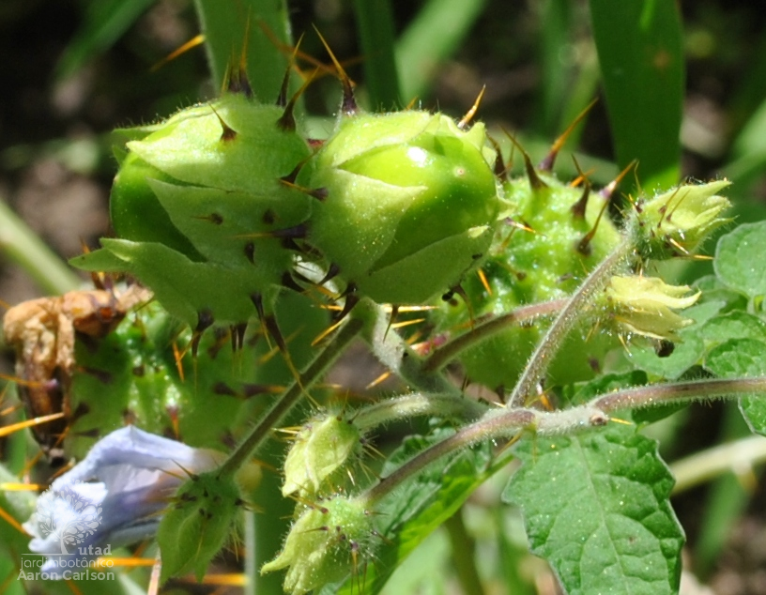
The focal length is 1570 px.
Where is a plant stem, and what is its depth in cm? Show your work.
Position in the image: (566, 323)
Endpoints: (510, 405), (628, 236)
Size in pixels = √((628 - 510)² + (405 - 236)²) = 206 px
Actual size ≈ 1.9 cm
Distance = focal length × actual size / size in pixels = 1570 × 1.9 / 206 = 14.5 cm
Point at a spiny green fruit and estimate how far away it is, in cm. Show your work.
Position in the image: (182, 380)
Endpoints: (68, 403), (325, 326)
Size in pixels = √((325 - 68)² + (403 - 326)²) = 268 px
Actual size ≈ 2.8 cm
Distance = focal length × actual size / size in pixels = 1570 × 2.8 / 268 = 16.4 cm
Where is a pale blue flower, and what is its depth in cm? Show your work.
Position in the image: (110, 497)
Endpoints: (35, 552), (185, 445)
Size in pixels = √((185 - 35)² + (552 - 445)²) = 184 px
Actual size ≈ 1.8 cm
Distance = focal length × actual size / size in pixels = 1570 × 1.8 / 184 = 15.4 cm
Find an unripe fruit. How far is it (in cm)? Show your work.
Position in the image: (209, 209)
Endpoints: (164, 305), (258, 104)
Size in pixels = √((258 - 164)² + (305 - 104)²) = 222 px
Actual size ≈ 1.9 cm
Distance = focal length × actual size / size in pixels = 1570 × 1.9 / 222 = 13.4 cm
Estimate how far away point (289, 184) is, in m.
0.132
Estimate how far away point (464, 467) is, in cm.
15.6
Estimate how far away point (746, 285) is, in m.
0.153
